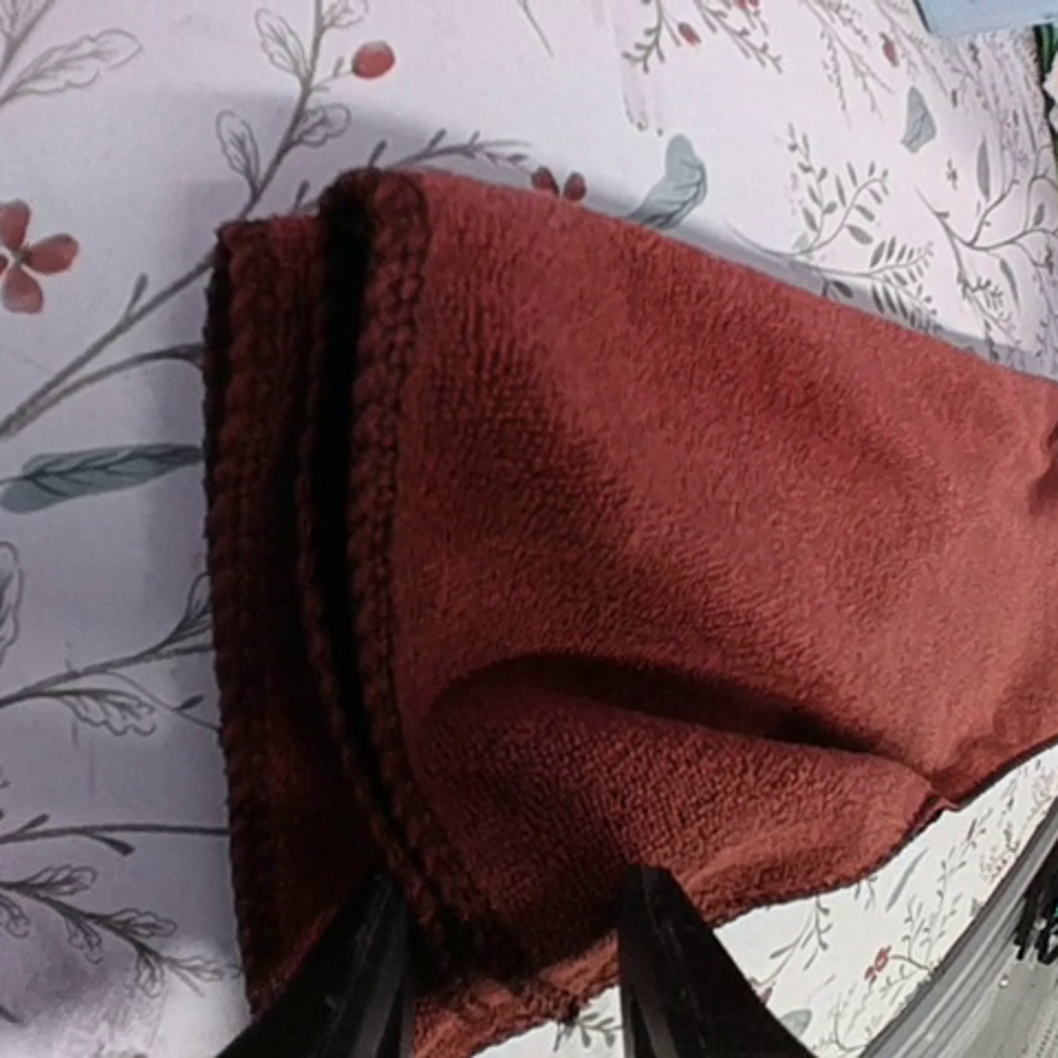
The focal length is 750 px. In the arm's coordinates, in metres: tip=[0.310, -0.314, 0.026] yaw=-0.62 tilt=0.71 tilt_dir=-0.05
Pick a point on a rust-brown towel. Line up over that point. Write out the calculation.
Rust-brown towel: at (627, 552)
Going straight down, the gripper lands at: (517, 898)
Gap right in the picture ≈ 0.023 m
Gap up in the picture ≈ 0.045 m
Picture right, in the arm's axes = (cos(yaw), sin(yaw)) = (cos(-0.62), sin(-0.62)) = (0.814, -0.581)
Picture up, in the arm's axes = (-sin(yaw), cos(yaw)) = (0.581, 0.814)
Move = gap right · picture right + gap up · picture up = 0.023 · (0.814, -0.581) + 0.045 · (0.581, 0.814) = (0.045, 0.023) m
Target = tip + move = (0.310, -0.314) + (0.045, 0.023) = (0.355, -0.291) m
Length of the move = √(0.045² + 0.023²) = 0.051 m
Already lined up (within 0.02 m)? 0.051 ≥ 0.02, so no
